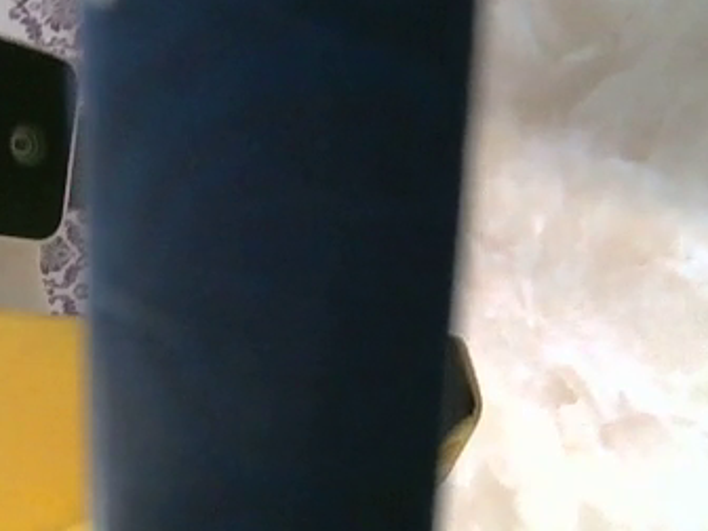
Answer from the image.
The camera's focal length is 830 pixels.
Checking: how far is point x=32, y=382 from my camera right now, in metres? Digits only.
0.087
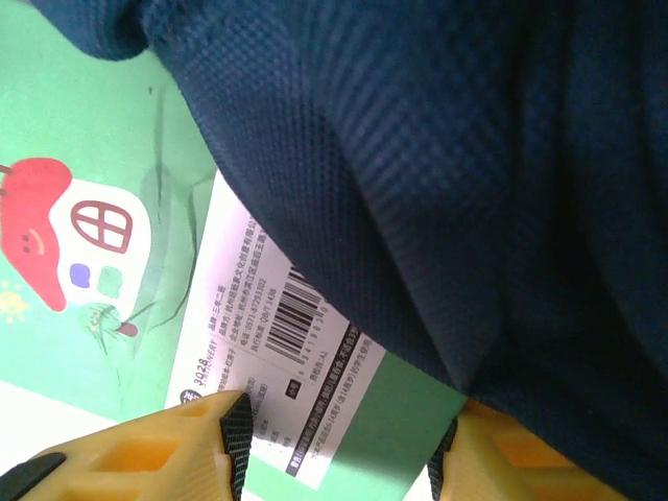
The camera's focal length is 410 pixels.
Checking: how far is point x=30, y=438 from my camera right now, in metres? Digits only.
0.145
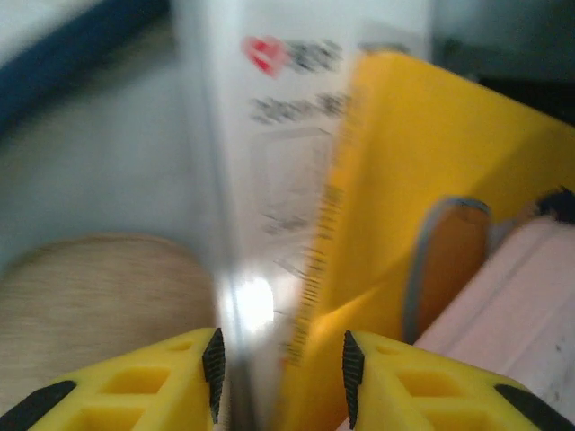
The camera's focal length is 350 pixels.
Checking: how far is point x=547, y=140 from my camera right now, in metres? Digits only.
0.132
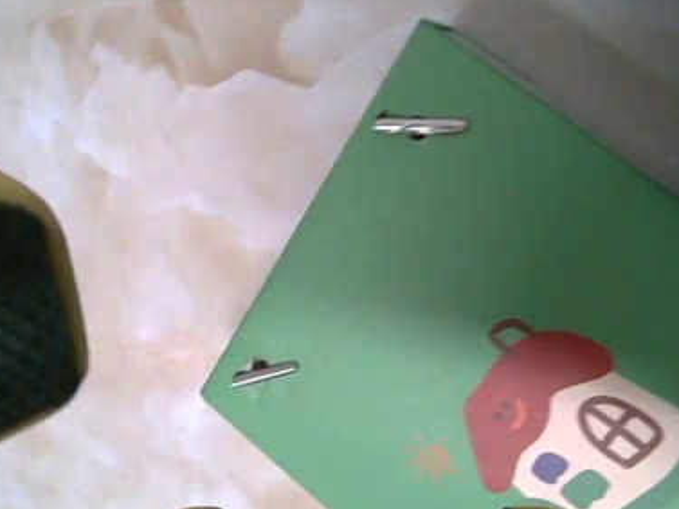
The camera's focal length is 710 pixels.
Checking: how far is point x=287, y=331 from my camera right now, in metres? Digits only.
0.142
